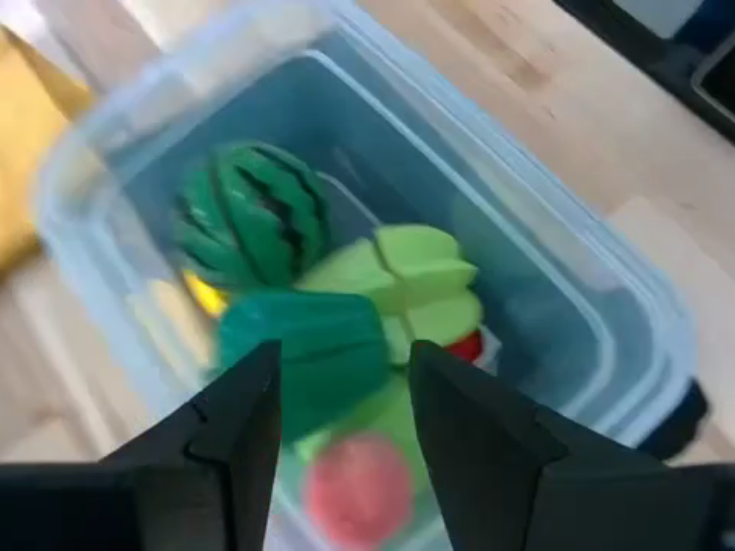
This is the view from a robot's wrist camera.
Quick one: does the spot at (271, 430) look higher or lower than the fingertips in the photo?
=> lower
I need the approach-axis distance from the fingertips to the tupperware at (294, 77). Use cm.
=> 10.9 cm
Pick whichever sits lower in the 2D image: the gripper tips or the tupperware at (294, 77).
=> the gripper tips
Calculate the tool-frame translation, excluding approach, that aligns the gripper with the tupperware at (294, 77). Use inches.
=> 0.6 in to the left, 2.5 in up
